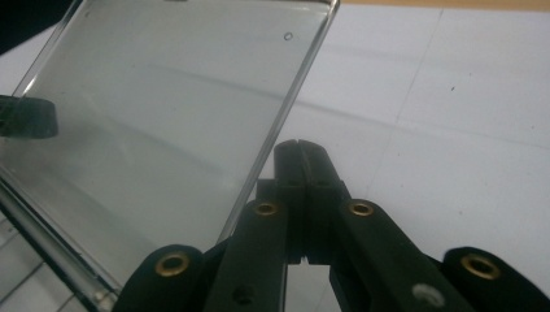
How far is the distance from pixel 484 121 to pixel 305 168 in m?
0.14

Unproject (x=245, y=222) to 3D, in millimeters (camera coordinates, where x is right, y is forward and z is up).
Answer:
(-7, 67, -16)

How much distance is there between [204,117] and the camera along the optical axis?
219 mm

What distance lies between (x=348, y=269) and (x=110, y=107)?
0.845 ft

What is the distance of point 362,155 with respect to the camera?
16.9 centimetres

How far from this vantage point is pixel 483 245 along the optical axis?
12.5 centimetres

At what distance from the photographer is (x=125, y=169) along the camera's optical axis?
19.4 centimetres

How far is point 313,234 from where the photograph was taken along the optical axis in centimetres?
7.9

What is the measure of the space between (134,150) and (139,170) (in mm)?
24

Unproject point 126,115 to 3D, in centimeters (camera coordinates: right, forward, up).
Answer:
(-12.7, 24.1, 3.5)

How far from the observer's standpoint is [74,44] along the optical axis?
362 mm

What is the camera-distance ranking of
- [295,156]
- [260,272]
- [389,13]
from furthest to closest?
1. [389,13]
2. [295,156]
3. [260,272]

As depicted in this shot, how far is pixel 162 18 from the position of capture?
36.2 cm

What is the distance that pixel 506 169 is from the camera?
14.7cm

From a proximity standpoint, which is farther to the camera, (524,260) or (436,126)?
(436,126)

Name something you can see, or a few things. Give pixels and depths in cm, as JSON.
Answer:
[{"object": "lid", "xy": [175, 98], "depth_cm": 24.3}]

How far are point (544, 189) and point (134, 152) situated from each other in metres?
0.25

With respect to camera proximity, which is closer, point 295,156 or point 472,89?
point 295,156
